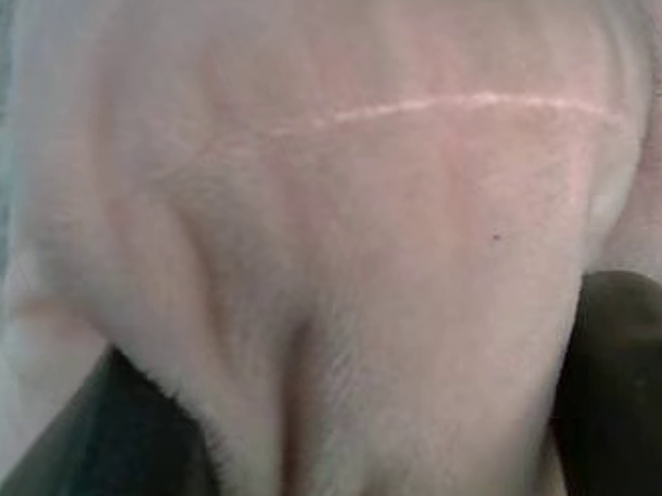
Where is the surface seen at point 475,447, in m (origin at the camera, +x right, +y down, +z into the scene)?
(0.013, 0.018, 0.073)

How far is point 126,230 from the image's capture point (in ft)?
0.21

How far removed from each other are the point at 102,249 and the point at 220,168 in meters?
0.01

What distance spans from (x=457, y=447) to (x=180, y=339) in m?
0.03

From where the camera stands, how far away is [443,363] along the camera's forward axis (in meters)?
0.07

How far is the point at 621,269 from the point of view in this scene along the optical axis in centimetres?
9.1

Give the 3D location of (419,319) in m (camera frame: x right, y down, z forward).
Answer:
(0.008, 0.006, 0.068)

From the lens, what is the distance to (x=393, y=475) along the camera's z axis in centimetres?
7.2

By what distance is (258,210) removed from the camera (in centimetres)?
6.3

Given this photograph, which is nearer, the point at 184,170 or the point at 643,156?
the point at 184,170

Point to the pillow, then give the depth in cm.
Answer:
(391, 220), 6.5 cm

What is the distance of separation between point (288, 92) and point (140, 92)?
0.039 feet

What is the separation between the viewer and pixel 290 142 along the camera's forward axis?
6.2cm

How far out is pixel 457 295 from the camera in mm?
69

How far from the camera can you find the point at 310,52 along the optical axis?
0.209 feet

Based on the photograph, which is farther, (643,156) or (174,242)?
(643,156)
